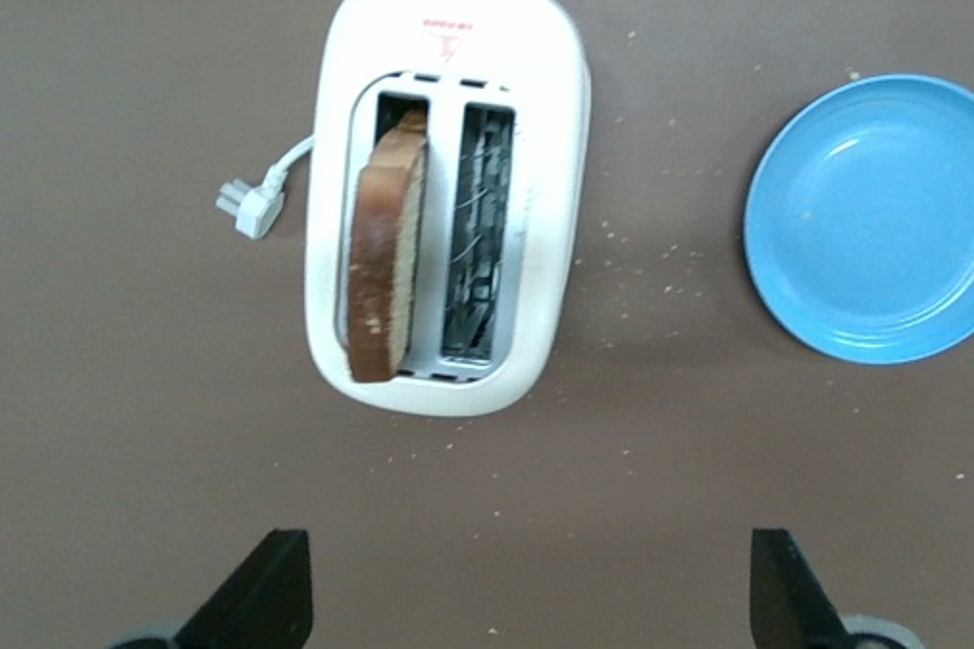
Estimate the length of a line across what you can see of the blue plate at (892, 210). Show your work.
Actual size ≈ 19.6 cm
Opposite edges: (891, 76), (891, 363)
Size in pixels = 363 - 76 = 287 px
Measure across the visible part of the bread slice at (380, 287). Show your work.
Actual size ≈ 11.5 cm
Opposite edges: (371, 379), (396, 128)
Size in pixels = √((396 - 371)² + (379 - 128)²) = 252 px
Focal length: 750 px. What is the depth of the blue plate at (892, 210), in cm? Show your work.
Depth = focal length × actual size / size in pixels = 750 × 19.6 / 287 = 51.2 cm
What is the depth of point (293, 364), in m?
0.540
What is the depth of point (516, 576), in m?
0.574
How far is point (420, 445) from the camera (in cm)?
55.3
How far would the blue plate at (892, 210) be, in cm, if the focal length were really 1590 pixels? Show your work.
Depth = focal length × actual size / size in pixels = 1590 × 19.6 / 287 = 108.6 cm
